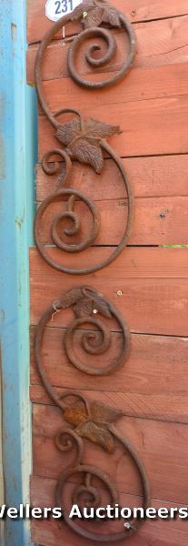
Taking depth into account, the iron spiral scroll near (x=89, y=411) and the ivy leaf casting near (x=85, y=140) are five hundred forty-six millimetres apart.
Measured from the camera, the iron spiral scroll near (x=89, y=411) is one thousand fifty-eight millimetres away.
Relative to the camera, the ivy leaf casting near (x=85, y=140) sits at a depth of one thousand twenty-two millimetres.
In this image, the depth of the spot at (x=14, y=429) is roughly one thousand one hundred twenty-five millimetres.
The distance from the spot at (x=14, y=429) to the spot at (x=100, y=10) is eight hundred seventy-seven millimetres.
